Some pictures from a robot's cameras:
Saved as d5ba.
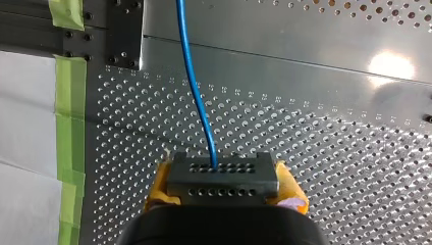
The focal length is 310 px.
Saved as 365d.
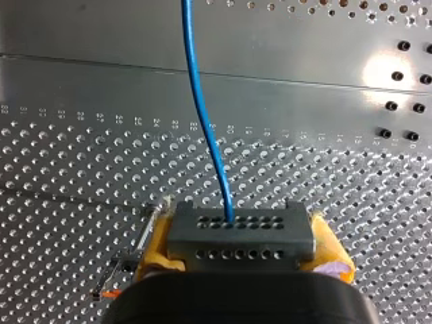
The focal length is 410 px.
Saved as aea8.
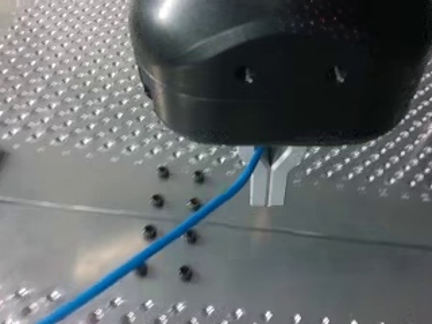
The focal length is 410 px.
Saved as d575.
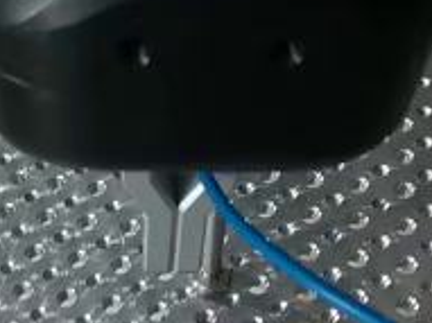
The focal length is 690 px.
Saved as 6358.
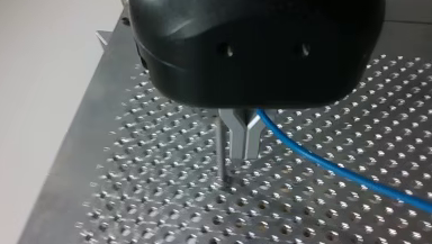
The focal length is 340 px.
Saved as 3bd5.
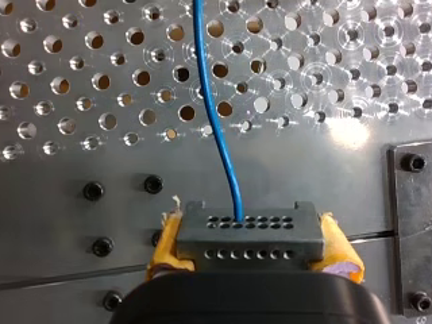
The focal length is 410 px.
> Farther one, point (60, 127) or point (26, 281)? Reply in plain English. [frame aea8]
The farther one is point (60, 127).
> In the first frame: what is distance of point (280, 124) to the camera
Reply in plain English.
Depth: 17.9 inches.
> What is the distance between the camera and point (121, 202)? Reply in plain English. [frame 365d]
Close to 18.4 inches.
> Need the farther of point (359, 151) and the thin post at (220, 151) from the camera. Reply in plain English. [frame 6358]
point (359, 151)
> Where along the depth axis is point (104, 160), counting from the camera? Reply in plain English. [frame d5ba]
Around 20.2 inches.
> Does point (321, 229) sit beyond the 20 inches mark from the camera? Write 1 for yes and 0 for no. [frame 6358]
0
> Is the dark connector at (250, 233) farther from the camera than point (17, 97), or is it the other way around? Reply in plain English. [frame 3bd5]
That's point (17, 97).
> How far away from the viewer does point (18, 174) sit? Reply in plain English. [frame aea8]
Looks like 13.1 inches.
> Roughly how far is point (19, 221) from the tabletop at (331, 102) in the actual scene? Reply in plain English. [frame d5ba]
Best guess: 23.5 inches.
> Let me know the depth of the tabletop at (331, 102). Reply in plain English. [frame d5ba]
17.1 inches or so.
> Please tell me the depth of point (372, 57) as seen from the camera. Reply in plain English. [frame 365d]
16.3 inches from the camera.
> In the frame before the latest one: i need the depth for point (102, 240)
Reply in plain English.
Close to 11.7 inches.
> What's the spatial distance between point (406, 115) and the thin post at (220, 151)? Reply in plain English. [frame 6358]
It's about 8.7 inches.
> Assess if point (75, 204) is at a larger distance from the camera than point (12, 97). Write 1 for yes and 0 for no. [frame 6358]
0
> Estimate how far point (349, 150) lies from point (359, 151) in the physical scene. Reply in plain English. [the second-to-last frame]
Roughly 0.4 inches.
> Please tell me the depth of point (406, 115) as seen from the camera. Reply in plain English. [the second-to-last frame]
The depth is 14.3 inches.
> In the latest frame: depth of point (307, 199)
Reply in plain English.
Depth: 8.7 inches.
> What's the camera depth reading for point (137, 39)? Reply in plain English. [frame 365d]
I'd say 16.4 inches.
